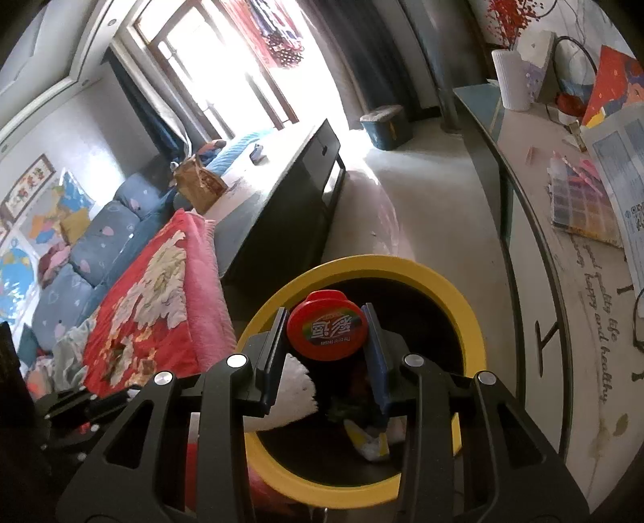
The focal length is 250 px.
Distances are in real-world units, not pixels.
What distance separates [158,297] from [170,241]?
0.22m

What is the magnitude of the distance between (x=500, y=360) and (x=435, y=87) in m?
1.60

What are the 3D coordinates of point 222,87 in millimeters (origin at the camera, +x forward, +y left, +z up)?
(2072, 1073, 1825)

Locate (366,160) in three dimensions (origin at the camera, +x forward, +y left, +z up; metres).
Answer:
(1.602, -0.310, 0.660)

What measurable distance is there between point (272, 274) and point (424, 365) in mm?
745

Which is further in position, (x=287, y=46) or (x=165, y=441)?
(x=287, y=46)

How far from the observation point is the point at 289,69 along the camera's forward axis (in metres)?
2.24

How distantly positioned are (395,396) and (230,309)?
60.9cm

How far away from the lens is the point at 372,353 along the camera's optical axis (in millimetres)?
90

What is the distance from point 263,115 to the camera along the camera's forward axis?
2289mm

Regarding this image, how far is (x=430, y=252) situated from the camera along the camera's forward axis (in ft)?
2.90

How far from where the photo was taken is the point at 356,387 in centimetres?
37.4

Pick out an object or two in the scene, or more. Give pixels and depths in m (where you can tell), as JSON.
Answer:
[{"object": "bin", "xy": [467, 310], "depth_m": 0.188}, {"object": "tube", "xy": [327, 330], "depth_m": 0.103}, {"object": "sofa", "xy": [101, 250]}]

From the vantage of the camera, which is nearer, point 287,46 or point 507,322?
point 507,322

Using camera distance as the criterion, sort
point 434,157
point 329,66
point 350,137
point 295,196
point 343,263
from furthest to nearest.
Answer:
1. point 350,137
2. point 329,66
3. point 434,157
4. point 295,196
5. point 343,263

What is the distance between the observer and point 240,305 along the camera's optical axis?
64.6 cm

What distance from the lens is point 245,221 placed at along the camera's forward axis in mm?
769

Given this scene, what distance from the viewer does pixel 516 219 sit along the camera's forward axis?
0.42 m
